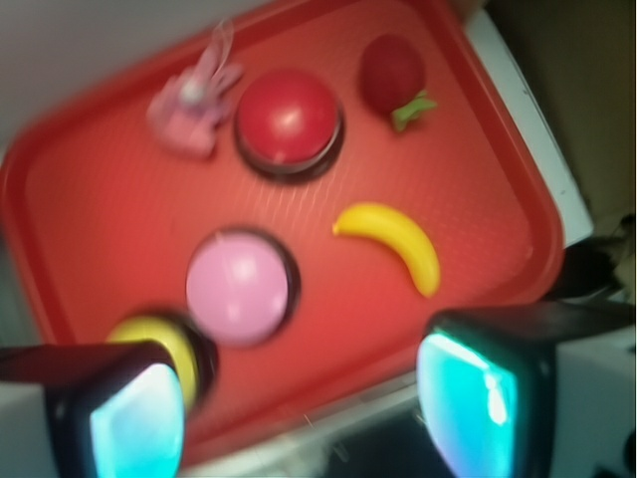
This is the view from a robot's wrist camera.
Say the depth of pixel (568, 124).
Options: 116 mm | 254 mm
254 mm
Guess how far pixel (139, 241) is from the lens.
Options: 528 mm | 374 mm | 265 mm | 744 mm
265 mm
Q: distance between pixel (568, 124) and pixel (293, 28)?
Options: 444 mm | 246 mm
246 mm
I'd like to know the distance between pixel (115, 211) and pixel (139, 241).
Options: 15 mm | 33 mm | 23 mm
33 mm
Give an estimate of the distance between pixel (393, 301) and pixel (420, 232).
Options: 112 mm | 57 mm
57 mm
So how far away from us is pixel (115, 211) in this picture?
Options: 267 mm | 544 mm
267 mm
Guess how far pixel (393, 301) is from the lens.
Options: 145 mm | 806 mm | 455 mm | 257 mm
257 mm
